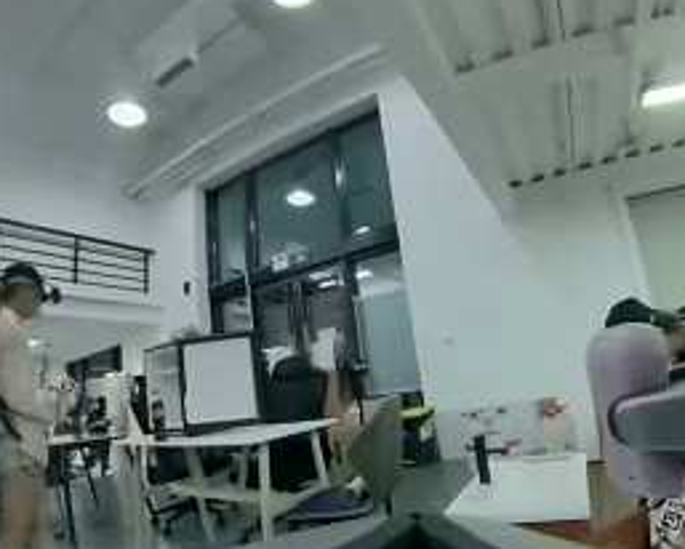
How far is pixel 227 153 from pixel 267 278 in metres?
2.089

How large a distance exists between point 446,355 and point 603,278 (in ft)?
5.747

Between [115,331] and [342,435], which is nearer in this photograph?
[342,435]

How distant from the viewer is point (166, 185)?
22.332ft

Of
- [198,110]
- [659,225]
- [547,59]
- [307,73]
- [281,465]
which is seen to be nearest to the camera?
[547,59]

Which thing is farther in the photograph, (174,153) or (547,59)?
(174,153)

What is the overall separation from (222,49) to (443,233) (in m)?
3.715

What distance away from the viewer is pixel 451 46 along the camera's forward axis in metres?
2.042

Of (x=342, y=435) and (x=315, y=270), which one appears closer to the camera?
(x=342, y=435)

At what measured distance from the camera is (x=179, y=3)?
4.423 meters

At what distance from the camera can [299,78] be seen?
5.266m

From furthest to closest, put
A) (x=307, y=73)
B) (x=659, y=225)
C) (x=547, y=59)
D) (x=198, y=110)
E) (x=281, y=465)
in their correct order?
(x=198, y=110) > (x=307, y=73) > (x=659, y=225) > (x=281, y=465) > (x=547, y=59)

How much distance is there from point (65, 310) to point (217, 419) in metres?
4.917

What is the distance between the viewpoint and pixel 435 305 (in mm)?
4107

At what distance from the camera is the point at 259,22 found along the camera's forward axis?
4.768 meters

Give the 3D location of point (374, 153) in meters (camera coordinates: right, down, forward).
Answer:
(0.404, -1.639, 5.356)

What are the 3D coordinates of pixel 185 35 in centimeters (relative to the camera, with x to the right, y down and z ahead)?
(-193.5, -286.6, 450.4)

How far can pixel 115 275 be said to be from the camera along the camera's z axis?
20.673 ft

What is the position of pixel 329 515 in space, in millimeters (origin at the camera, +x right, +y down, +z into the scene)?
(-72, 880, 1326)

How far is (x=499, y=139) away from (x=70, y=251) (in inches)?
238.65

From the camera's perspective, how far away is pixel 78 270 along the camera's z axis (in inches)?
227.65

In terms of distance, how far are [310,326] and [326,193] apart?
1868mm

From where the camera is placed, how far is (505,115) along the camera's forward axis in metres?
2.689
